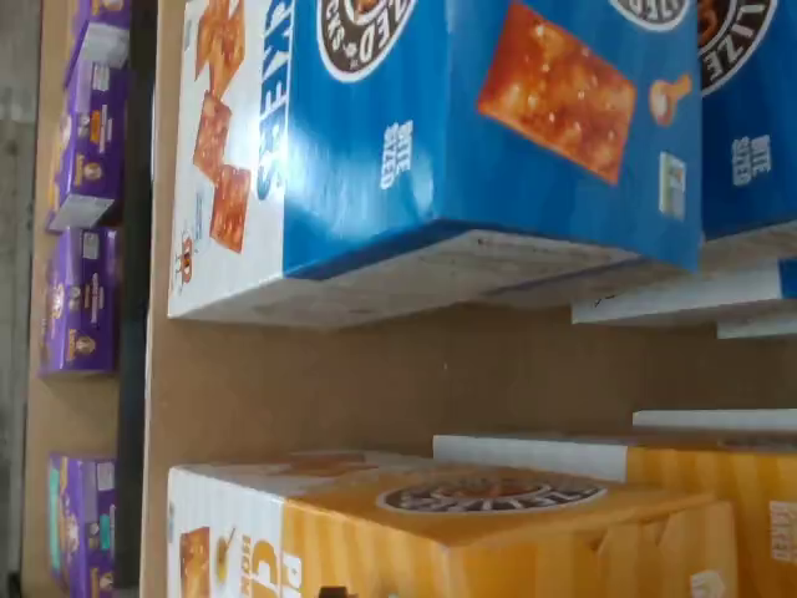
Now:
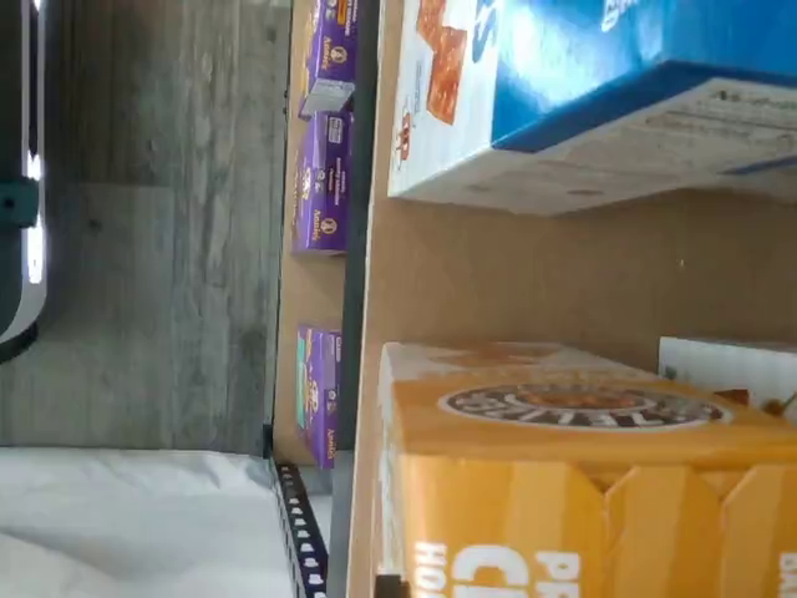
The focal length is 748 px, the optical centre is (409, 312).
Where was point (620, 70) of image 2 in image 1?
[398, 222]
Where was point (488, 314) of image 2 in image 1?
[275, 428]
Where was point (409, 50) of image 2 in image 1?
[186, 180]
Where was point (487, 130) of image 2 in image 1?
[278, 260]
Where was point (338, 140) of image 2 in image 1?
[94, 256]
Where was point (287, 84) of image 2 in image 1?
[31, 198]
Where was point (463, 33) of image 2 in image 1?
[247, 172]
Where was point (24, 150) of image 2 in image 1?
out of view
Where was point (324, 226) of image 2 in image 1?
[80, 345]
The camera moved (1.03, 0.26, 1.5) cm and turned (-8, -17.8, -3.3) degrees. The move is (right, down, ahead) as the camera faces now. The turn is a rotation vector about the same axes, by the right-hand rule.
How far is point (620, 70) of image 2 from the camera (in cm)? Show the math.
Match in image 1: (398, 222)
Lens distortion: small
Without the rotation = (398, 222) rotated by (8, 17.8, 3.3) degrees = (649, 112)
Parallax in y = 112 - 70 = 42 px
Pixels from centre = 112 - 312 = -200 px
Depth = (focal length * move down - pixels from centre * move ahead) / parallax = (748 * 0.26 - (-200) * 1.5) / 42 = (194.48 - (-300)) / 42 = 494.48 / 42 = 11.8 cm
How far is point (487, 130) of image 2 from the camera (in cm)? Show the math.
Match in image 1: (278, 260)
Lens distortion: small
Without the rotation = (278, 260) rotated by (8, 17.8, 3.3) degrees = (519, 152)
Parallax in x = 519 - 487 = 32 px
Pixels from centre = 519 - 409 = 110 px
Depth = (focal length * move right - pixels from centre * move ahead) / parallax = (748 * 1.03 - 110 * 1.5) / 32 = (770.44 - 165) / 32 = 605.44 / 32 = 18.9 cm
